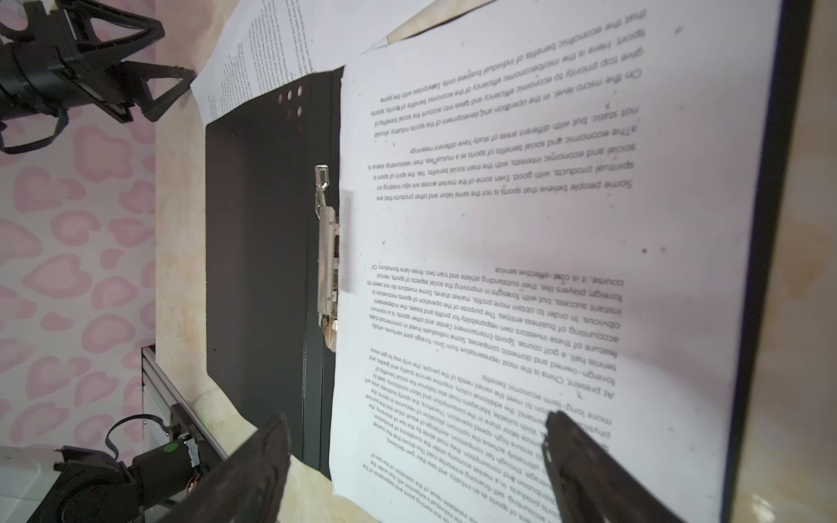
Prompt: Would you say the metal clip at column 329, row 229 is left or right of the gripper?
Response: left

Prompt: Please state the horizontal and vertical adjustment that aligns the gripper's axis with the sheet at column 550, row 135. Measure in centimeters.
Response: right by 6.2 centimeters, up by 7.6 centimeters

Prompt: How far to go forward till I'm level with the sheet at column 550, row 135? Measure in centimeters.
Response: 7.9 centimeters

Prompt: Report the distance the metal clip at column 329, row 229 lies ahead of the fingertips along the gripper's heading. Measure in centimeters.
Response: 12.4 centimeters

